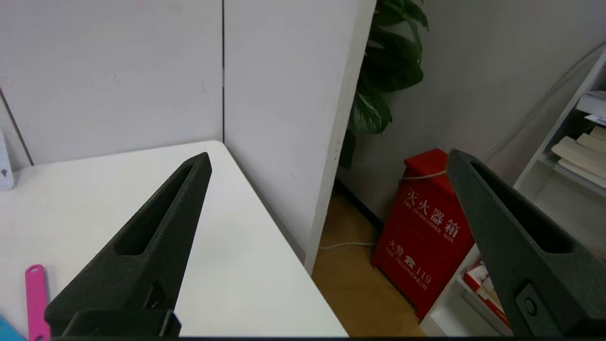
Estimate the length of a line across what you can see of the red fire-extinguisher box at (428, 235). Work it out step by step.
True size ≈ 35.0 cm
Edge pixels: (386, 220), (470, 250)
Size in pixels = √((470 - 386)² + (250 - 220)²) = 89 px
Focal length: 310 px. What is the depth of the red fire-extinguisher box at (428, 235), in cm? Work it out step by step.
Distance from the camera = focal length × true size / size in pixels = 310 × 35.0 / 89 = 121.9 cm
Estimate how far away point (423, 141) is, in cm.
126.8
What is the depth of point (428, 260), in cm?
115.9
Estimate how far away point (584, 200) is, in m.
0.86
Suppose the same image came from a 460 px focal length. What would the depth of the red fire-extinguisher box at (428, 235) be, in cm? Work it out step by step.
Distance from the camera = focal length × true size / size in pixels = 460 × 35.0 / 89 = 180.9 cm
